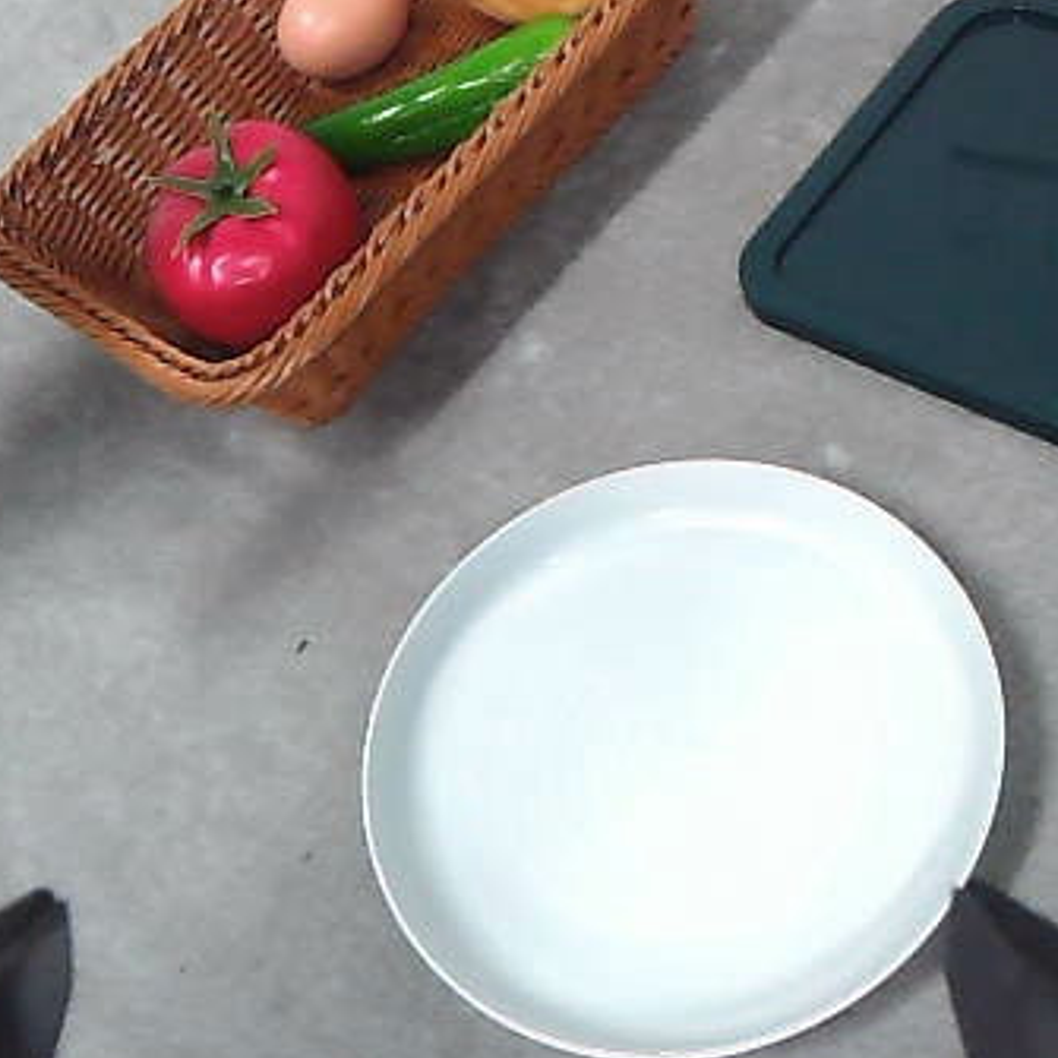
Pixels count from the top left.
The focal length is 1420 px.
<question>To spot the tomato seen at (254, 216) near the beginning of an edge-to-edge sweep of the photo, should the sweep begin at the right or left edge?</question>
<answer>Left</answer>
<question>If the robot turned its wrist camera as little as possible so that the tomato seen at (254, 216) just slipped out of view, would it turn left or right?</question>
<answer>Right</answer>
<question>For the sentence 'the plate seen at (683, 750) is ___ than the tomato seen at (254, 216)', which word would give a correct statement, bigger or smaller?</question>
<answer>Bigger</answer>
